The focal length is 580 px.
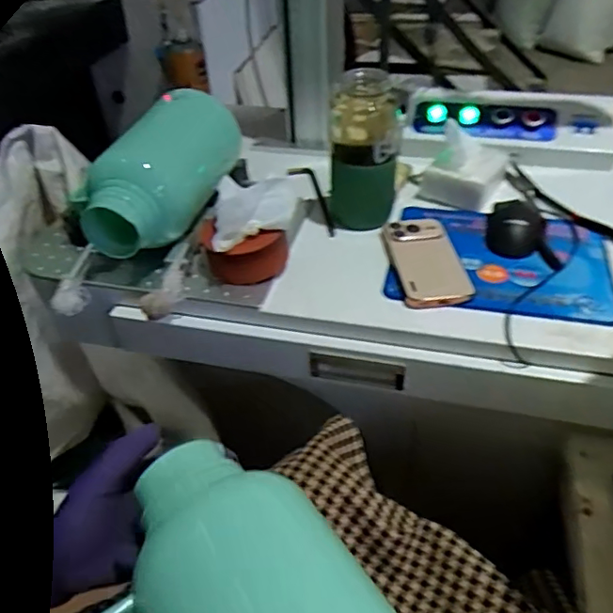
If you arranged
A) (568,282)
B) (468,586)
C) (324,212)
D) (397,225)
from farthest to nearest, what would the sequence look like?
(324,212)
(397,225)
(568,282)
(468,586)

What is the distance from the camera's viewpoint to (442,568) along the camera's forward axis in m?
0.518

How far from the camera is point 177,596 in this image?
34.7cm

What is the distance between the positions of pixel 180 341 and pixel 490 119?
580 millimetres

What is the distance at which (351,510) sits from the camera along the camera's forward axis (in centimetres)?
53.3

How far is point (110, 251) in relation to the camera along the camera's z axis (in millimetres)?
653

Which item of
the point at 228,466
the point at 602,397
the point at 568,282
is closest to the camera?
the point at 228,466

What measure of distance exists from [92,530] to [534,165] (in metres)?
0.768

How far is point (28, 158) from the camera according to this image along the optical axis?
1.055 m

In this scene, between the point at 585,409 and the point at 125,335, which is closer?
the point at 585,409

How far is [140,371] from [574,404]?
2.316 ft

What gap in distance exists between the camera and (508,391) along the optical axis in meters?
0.608

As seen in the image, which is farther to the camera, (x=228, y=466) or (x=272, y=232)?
(x=272, y=232)

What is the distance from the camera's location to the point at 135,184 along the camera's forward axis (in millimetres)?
632

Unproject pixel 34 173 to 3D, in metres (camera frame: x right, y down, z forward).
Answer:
(-0.500, -0.244, 1.057)

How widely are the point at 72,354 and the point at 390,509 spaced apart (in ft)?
2.637

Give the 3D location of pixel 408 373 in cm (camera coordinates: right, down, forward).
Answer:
(11.1, 7.3, 62.8)

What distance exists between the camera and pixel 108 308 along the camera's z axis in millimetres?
684

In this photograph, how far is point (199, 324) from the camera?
67.2cm

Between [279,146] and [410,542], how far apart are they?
64.7 cm

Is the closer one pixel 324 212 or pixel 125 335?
pixel 125 335

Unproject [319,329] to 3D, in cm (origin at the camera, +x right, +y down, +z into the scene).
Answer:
(1.4, 2.6, 64.2)

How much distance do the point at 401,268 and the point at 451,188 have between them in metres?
0.176
